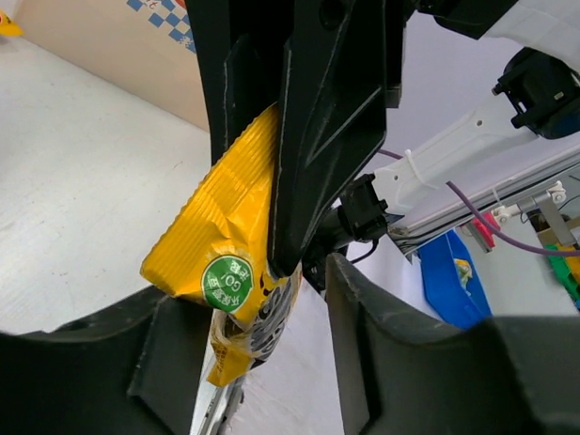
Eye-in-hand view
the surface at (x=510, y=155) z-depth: 707 millimeters.
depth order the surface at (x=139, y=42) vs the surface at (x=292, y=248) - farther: The surface at (x=139, y=42).
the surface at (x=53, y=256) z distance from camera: 294 millimeters.
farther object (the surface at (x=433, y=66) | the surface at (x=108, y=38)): The surface at (x=433, y=66).
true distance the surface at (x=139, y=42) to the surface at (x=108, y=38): 31 millimeters.
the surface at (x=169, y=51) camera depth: 405 millimeters.
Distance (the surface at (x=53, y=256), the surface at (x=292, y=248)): 260 millimeters.
